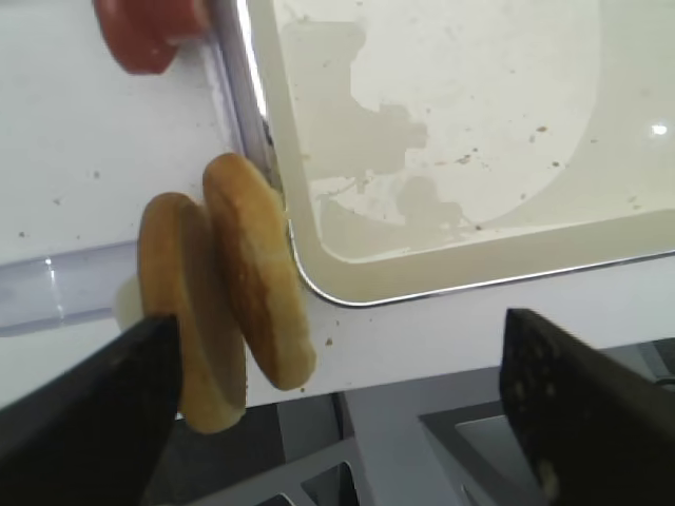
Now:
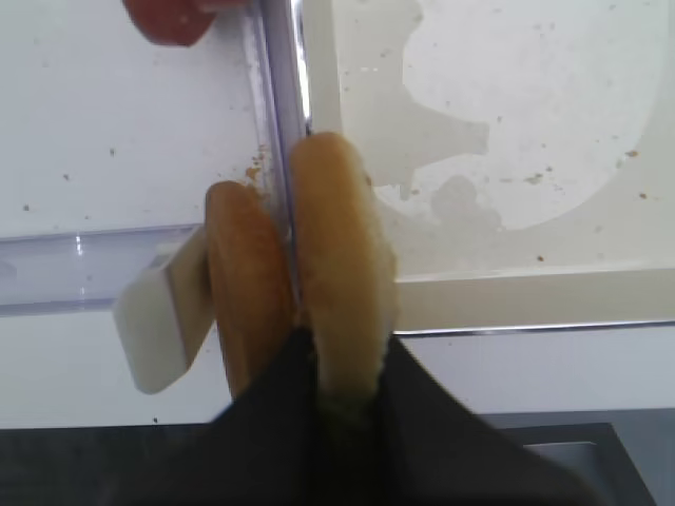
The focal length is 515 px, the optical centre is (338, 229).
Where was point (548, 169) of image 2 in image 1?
[475, 149]
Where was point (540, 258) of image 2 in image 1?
[478, 227]
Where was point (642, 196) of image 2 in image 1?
[555, 164]
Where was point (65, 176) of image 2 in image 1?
[56, 201]
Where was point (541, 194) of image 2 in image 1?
[472, 172]
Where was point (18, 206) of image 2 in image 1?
[15, 233]
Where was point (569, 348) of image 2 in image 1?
[515, 304]
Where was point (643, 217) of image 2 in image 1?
[559, 182]
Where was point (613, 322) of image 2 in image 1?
[543, 271]
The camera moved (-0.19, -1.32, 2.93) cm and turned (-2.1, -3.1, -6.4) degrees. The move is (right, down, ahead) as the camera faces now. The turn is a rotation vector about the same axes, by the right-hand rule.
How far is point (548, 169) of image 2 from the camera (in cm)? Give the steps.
In image 1: (475, 149)
Lens distortion: small
Without the rotation = (475, 149) rotated by (2.1, 3.1, 6.4) degrees = (516, 146)
Disparity in x = 516 - 548 = -32 px
Pixels from centre = 516 - 338 = 178 px
Depth = (focal length × move right - pixels from centre × move ahead) / disparity = (515 × (-0.19) - 178 × 2.93) / (-32) = (-97.85 - 521.54) / (-32) = -619.39 / (-32) = 19.4 cm
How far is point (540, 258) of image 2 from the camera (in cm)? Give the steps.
In image 1: (478, 227)
Lens distortion: small
Without the rotation = (478, 227) rotated by (2.1, 3.1, 6.4) degrees = (509, 225)
Disparity in y = 225 - 258 = -33 px
Pixels from centre = 225 - 229 = -4 px
Depth = (focal length × move down - pixels from centre × move ahead) / disparity = (515 × (-1.32) - (-4) × 2.93) / (-33) = (-679.8 - (-11.72)) / (-33) = -668.08 / (-33) = 20.2 cm
